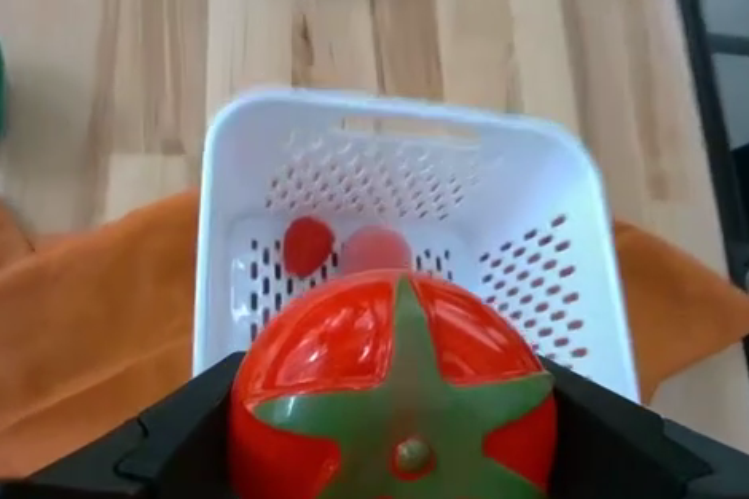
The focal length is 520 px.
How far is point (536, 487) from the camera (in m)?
0.078
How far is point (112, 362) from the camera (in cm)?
21.4
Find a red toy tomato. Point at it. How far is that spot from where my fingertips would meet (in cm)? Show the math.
Where the fingertips would meet: at (392, 380), depth ≈ 11.0 cm
Red toy tomato: at (392, 436), depth ≈ 7.3 cm
Ahead = object depth − fingertip depth = 7.3 − 11.0 = -3.7 cm
Right of the fingertips ≈ -0.3 cm
Down from the fingertips ≈ 0.2 cm
Total distance = √(ahead² + right² + down²) = √((-3.7)² + (-0.3)² + 0.2²) = 3.7 cm
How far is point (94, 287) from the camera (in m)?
0.214
